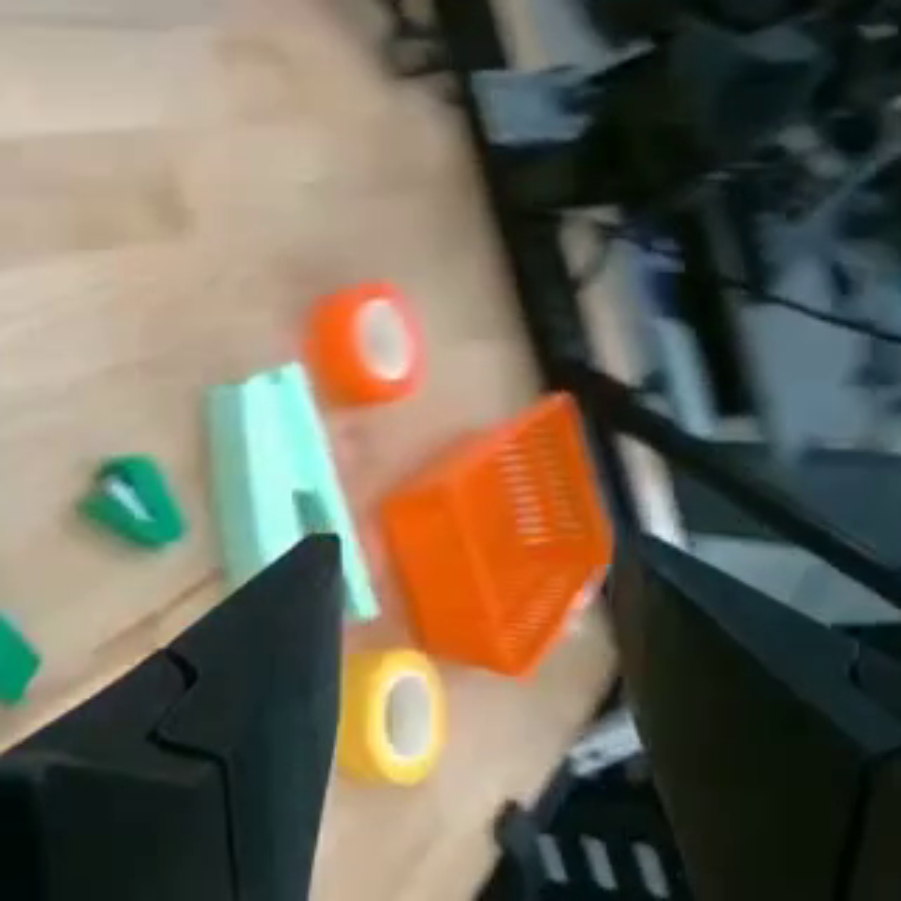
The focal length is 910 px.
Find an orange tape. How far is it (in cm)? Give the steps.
Position in the image: (366, 341)
Opposite edges: (364, 284), (364, 402)
Apparent size = 402 - 284 = 118 px
Physical size ≈ 5.9 cm
Depth = focal length · physical size / apparent size = 910 · 5.9 / 118 = 45.5 cm
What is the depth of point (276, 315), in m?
0.43
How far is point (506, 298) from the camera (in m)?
0.62
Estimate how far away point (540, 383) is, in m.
0.64
